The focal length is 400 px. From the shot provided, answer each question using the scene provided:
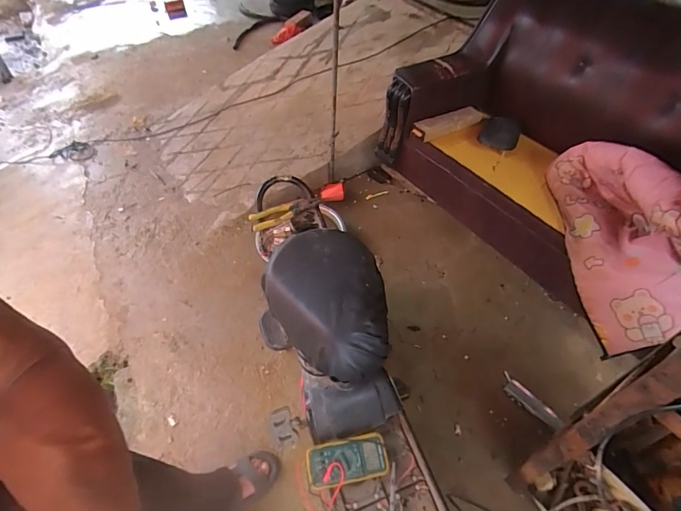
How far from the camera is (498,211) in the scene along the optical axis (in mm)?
1514

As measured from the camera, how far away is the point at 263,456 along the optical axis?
1253 millimetres

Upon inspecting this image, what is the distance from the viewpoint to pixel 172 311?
163.7cm

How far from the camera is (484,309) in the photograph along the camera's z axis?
1.583 metres

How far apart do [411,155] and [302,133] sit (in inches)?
28.56

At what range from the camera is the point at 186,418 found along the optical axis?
134.2 centimetres

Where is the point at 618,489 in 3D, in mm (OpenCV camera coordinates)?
(521, 440, 743)

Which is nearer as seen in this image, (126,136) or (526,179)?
(526,179)

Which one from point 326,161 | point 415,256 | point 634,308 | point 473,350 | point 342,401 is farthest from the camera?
point 326,161

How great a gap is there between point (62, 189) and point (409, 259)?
6.412 feet

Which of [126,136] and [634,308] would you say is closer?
[634,308]

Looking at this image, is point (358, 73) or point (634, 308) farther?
point (358, 73)

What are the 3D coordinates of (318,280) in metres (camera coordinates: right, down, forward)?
(-0.041, 0.048, 0.755)

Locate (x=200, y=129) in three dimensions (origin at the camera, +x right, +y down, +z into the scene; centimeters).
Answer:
(-88.0, -79.0, 248.8)

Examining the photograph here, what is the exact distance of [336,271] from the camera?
766 mm

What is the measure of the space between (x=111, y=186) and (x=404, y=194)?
1.607 m

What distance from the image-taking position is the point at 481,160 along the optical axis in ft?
5.487

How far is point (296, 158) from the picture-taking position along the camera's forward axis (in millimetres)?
2084

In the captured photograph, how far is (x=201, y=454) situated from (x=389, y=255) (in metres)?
1.043

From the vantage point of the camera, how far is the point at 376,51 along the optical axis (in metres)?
2.515

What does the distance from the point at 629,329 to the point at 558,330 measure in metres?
0.343

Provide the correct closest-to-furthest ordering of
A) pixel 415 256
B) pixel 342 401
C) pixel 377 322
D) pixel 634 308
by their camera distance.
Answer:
1. pixel 377 322
2. pixel 342 401
3. pixel 634 308
4. pixel 415 256

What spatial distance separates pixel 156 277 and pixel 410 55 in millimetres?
1899
